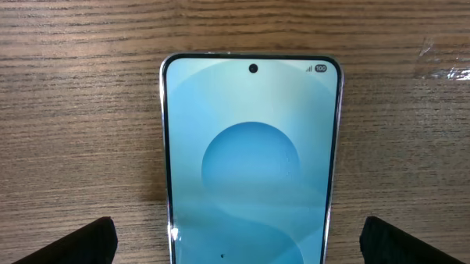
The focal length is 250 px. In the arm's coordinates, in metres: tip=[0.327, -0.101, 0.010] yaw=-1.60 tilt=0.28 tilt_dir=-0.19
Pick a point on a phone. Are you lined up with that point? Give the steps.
Phone: at (251, 105)
Going straight down, the gripper lands at: (237, 214)
Gap right in the image ≈ 0.006 m
Gap up in the image ≈ 0.046 m
Image right, in the arm's axes = (cos(yaw), sin(yaw)) = (cos(-1.60), sin(-1.60)) = (-0.029, -1.000)
Image up, in the arm's axes = (-sin(yaw), cos(yaw)) = (1.000, -0.029)
Move = gap right * image right + gap up * image up = 0.006 * (-0.029, -1.000) + 0.046 * (1.000, -0.029) = (0.046, -0.007) m
Goal = tip + move = (0.327, -0.101) + (0.046, -0.007) = (0.373, -0.108) m
Length of the move = sqrt(0.046^2 + (-0.007)^2) = 0.047 m
Lined up (within 0.02 m)? 0.047 >= 0.02, so no
